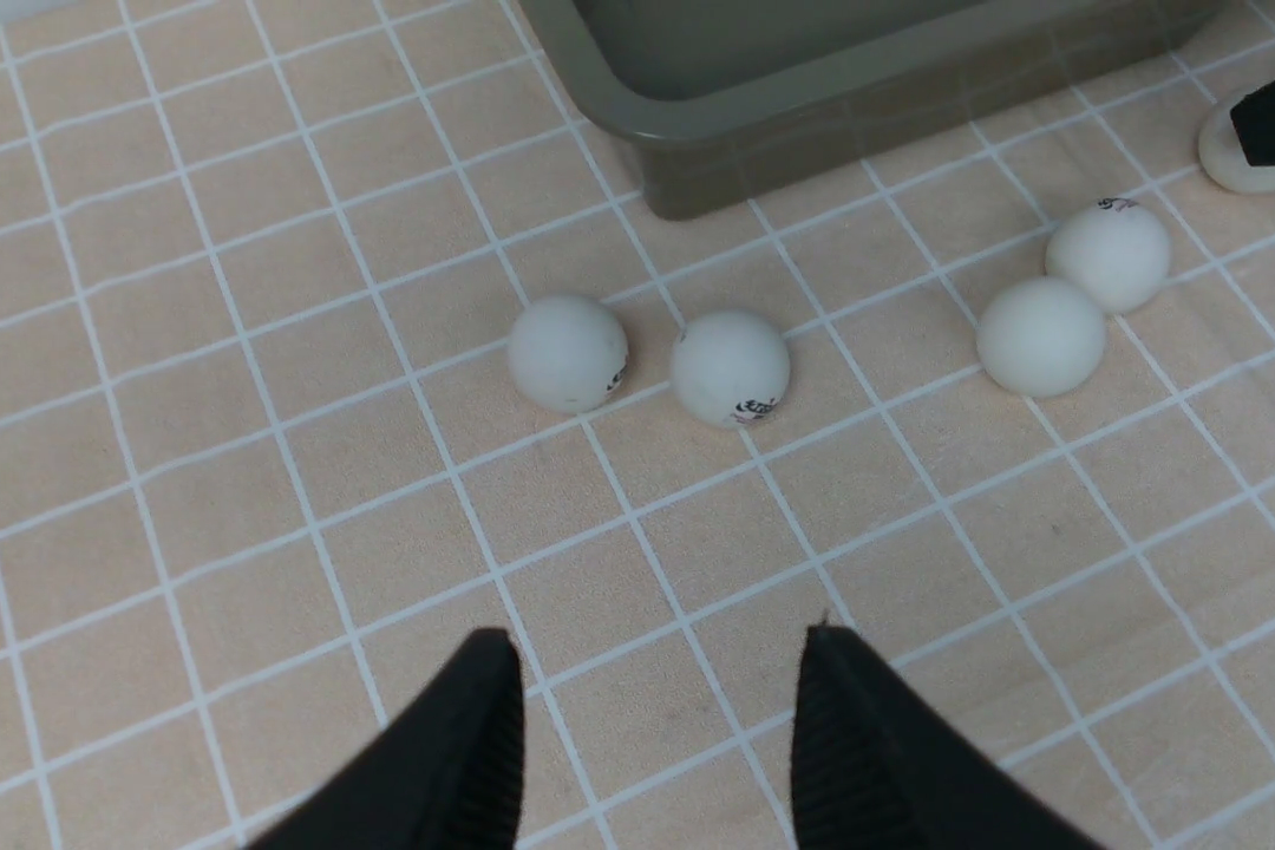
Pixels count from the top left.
Query: If each object's y is its pixel distance from the top edge of the image, which is nearer zero, the plain ball @ (1218, 163) or the white table tennis ball @ (731, 361)?
Result: The plain ball
Query: Passing an item from the spot of the white table tennis ball @ (731, 361) to the spot of the plain ball @ (1218, 163), which image direction does it move: right or left?
Result: Right
Query: Were the white table tennis ball @ (731, 361) swapped with the plain ball @ (1218, 163), would the white table tennis ball @ (731, 361) move toward the left side of the frame?
Result: No
Query: In a top-to-bottom list of what's in the photo, would the white table tennis ball @ (731, 361) be placed ahead of the plain ball @ (1218, 163)?
Result: No
